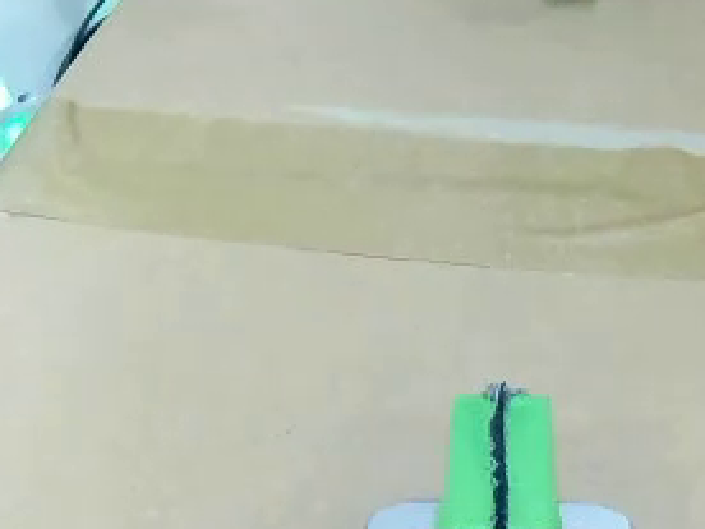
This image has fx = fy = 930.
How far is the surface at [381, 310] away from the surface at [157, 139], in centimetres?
10 cm
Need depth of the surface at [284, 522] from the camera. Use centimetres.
16 cm
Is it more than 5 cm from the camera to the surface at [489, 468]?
Yes
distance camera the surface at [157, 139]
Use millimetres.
249 mm
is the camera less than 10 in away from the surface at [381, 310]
Yes
